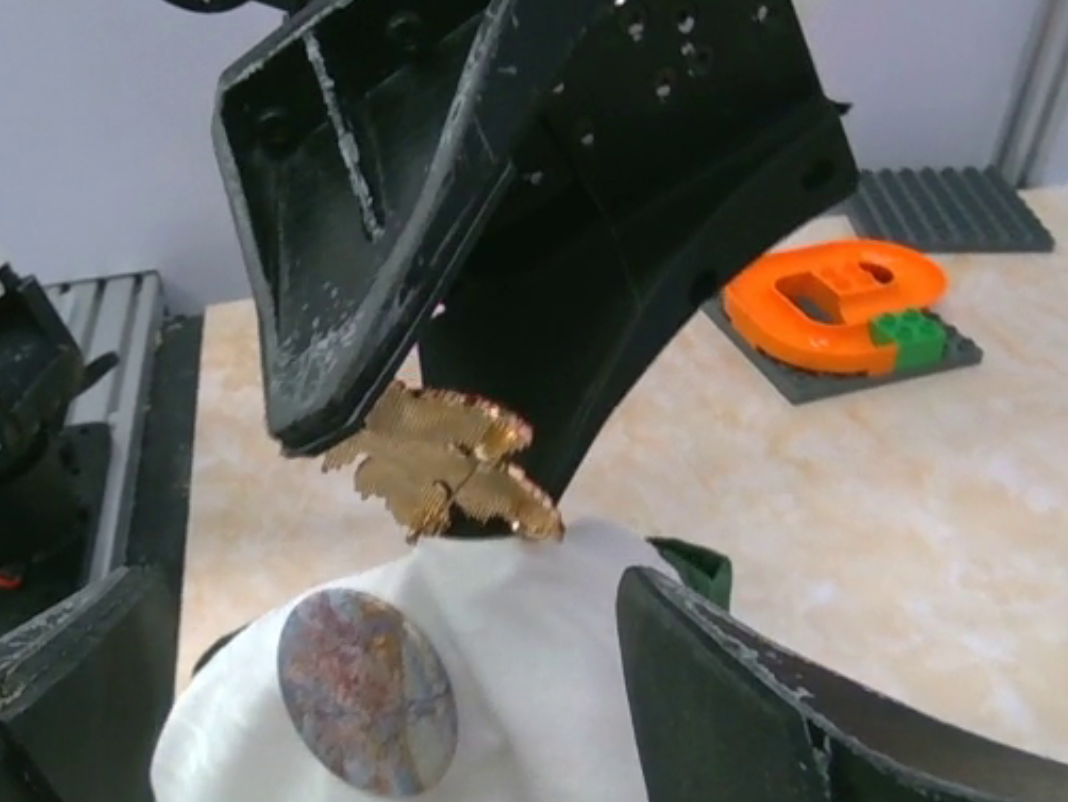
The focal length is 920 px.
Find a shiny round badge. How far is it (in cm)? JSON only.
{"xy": [362, 675], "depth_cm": 17.2}
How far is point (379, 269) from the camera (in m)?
0.14
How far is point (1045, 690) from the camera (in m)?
0.39
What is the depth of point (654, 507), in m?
0.50
